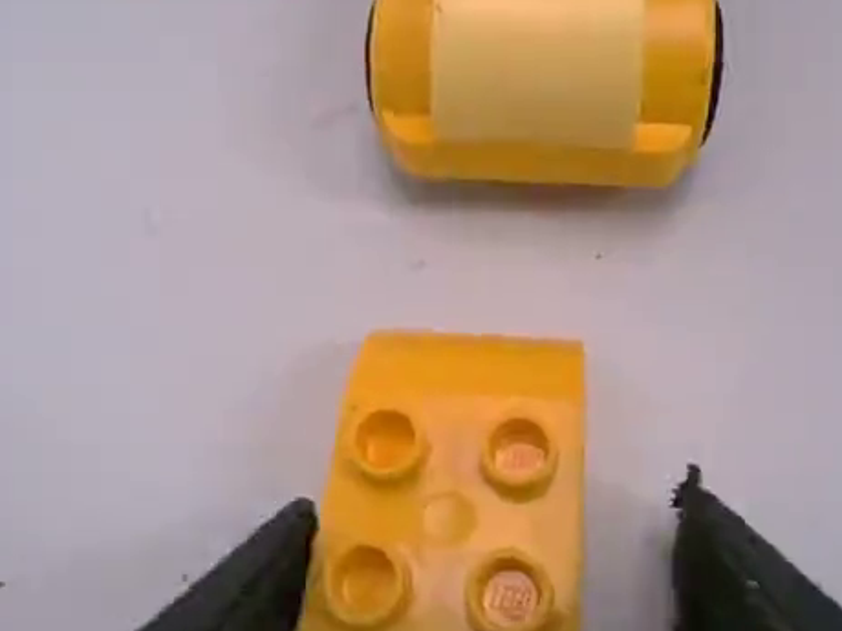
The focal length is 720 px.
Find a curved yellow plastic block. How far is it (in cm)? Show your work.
Location: (447, 567)
Endpoints: (320, 518), (580, 523)
Size in pixels = √((580 − 320)² + (523 − 518)²) = 260 px
True size ≈ 3.0 cm
Depth = focal length × true size / size in pixels = 720 × 3.0 / 260 = 8.3 cm
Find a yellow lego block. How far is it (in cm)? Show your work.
Location: (544, 46)
Endpoints: (374, 7), (716, 7)
Size in pixels = 716 − 374 = 342 px
True size ≈ 5.4 cm
Depth = focal length × true size / size in pixels = 720 × 5.4 / 342 = 11.4 cm
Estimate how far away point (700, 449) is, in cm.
10.9
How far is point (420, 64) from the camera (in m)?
0.113
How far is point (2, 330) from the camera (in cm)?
12.5
